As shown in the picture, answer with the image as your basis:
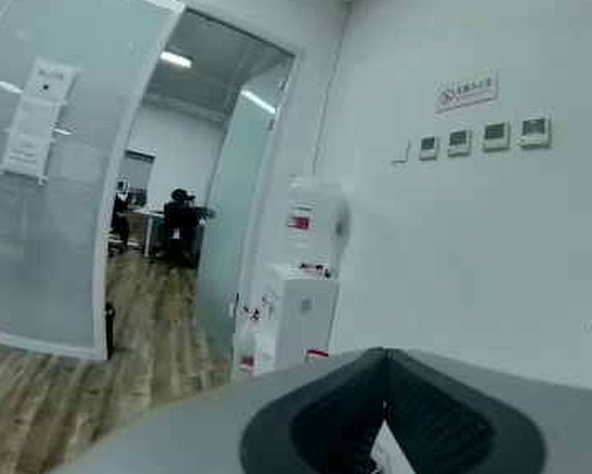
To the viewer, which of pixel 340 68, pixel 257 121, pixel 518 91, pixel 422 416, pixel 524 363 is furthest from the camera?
pixel 257 121

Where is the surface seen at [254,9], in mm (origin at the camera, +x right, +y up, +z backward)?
(-433, 1663, -1542)

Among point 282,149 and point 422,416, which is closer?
point 422,416

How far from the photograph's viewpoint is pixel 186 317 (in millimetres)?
2504

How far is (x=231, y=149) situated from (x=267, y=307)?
160.5 cm

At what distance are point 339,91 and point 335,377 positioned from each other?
183.4cm

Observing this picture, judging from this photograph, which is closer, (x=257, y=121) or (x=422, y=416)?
(x=422, y=416)

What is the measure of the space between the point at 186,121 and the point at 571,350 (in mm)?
5262

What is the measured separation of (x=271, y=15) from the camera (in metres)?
1.592

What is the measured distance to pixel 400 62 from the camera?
40.74 inches

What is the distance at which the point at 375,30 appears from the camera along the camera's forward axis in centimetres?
130.2

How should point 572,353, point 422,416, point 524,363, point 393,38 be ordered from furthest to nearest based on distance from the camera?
point 393,38, point 524,363, point 572,353, point 422,416

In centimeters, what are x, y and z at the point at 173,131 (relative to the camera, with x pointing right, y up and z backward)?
(-219.3, 175.1, -423.5)

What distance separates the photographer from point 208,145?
449.6cm

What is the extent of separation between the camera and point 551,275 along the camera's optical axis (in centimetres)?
39.6

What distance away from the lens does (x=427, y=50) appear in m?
0.875

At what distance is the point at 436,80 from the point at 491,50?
10.09 inches

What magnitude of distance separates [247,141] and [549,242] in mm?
2096

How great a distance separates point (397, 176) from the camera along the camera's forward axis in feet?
3.138

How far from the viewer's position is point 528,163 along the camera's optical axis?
0.470m

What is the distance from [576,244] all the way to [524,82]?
1.751 feet

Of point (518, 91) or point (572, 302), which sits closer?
point (572, 302)

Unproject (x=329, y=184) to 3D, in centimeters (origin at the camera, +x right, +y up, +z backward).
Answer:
(14.8, 24.5, -115.9)
